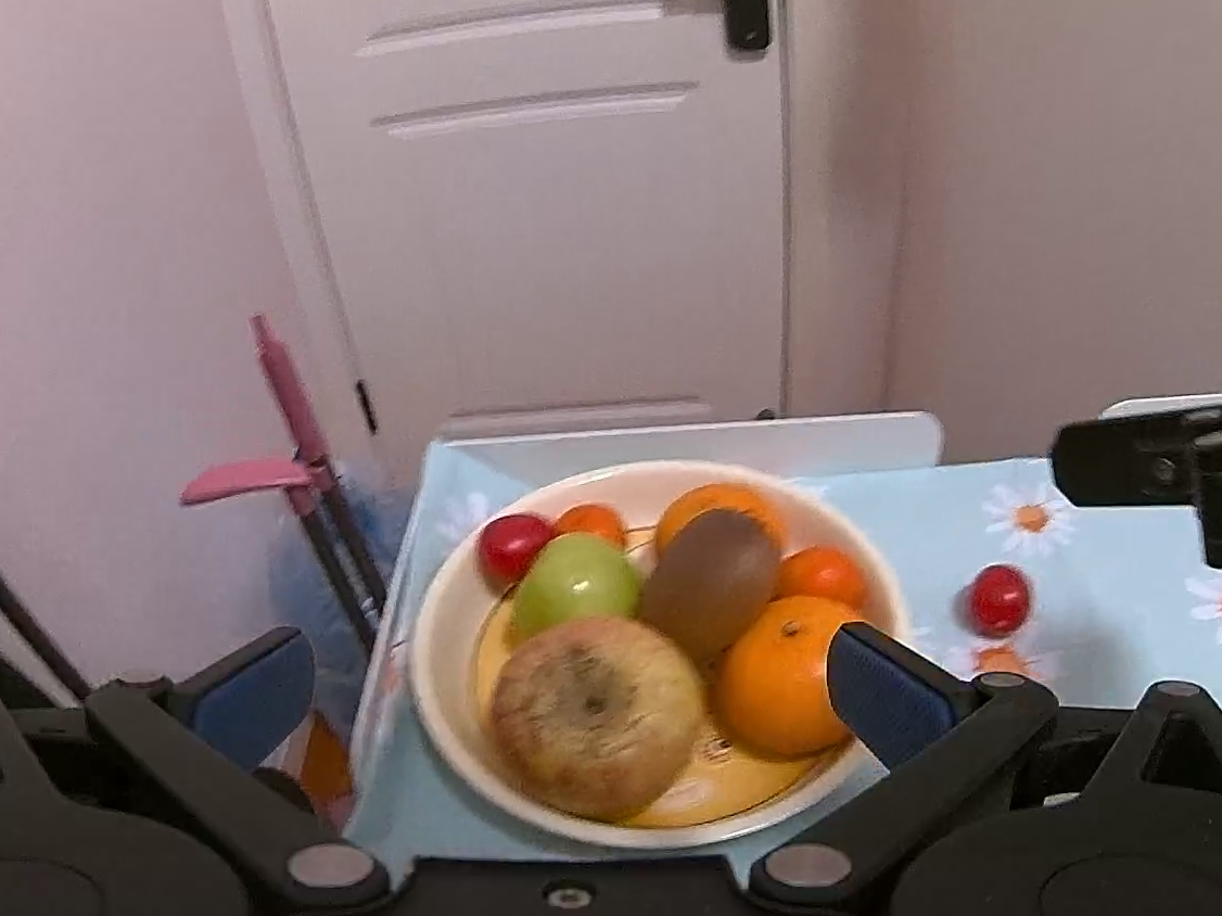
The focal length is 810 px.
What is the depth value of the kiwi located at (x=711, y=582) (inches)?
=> Approximately 11.5 inches
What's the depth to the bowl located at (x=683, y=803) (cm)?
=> Approximately 28.3 centimeters
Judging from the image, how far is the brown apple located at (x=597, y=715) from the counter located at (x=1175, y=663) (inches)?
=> Approximately 11.0 inches
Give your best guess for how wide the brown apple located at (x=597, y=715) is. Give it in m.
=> Approximately 0.071 meters
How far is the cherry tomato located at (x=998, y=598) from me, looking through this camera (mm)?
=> Approximately 322 millimeters
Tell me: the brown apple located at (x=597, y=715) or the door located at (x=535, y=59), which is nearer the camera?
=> The brown apple
